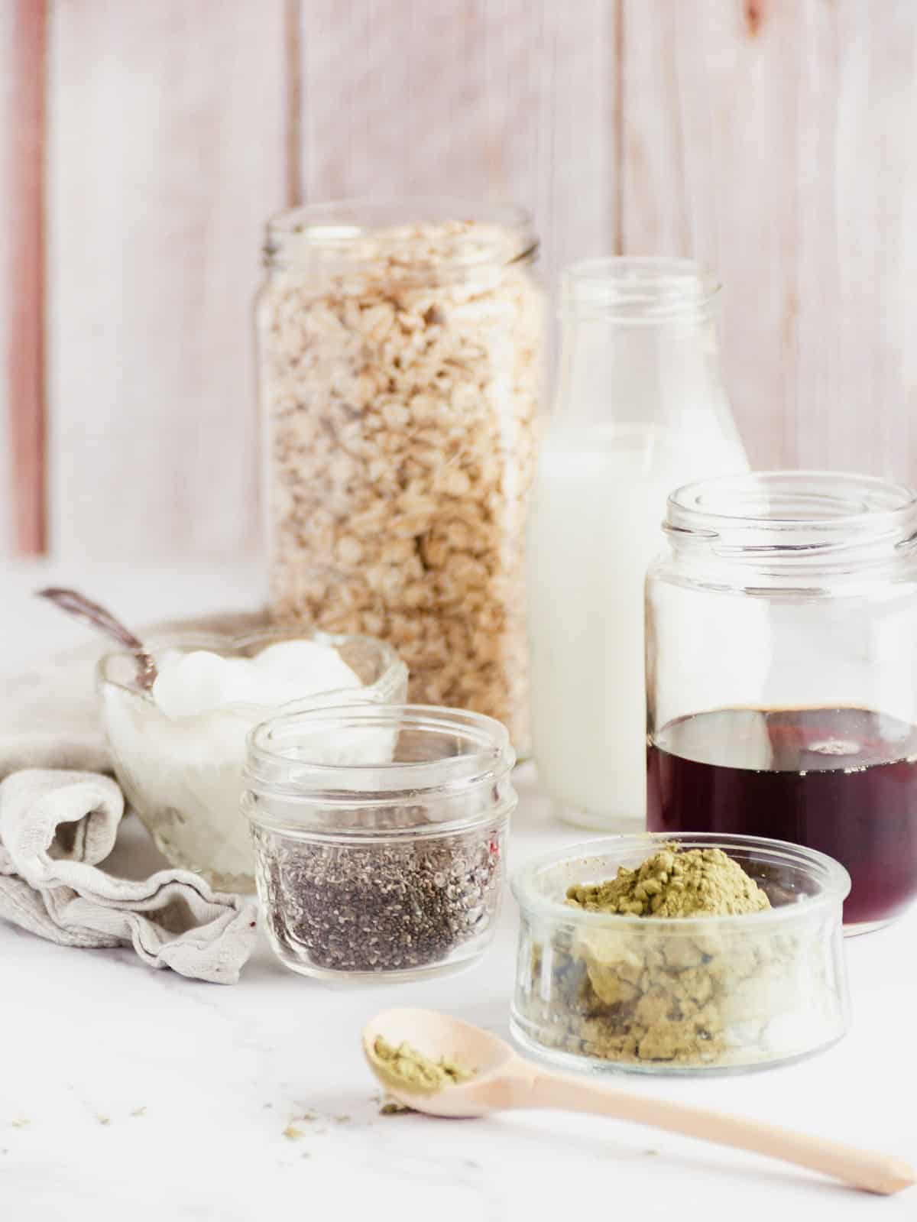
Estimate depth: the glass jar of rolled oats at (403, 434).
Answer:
Looks like 86.2 centimetres.
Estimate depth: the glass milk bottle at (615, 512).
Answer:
Looks like 82.5 centimetres.
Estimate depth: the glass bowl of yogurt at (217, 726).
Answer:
Looks like 78.4 centimetres.
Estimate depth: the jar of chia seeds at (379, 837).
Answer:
Looks like 71.5 centimetres.
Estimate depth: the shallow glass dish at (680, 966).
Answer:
Looks like 66.1 centimetres.
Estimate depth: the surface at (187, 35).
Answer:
Looks like 113.9 centimetres.
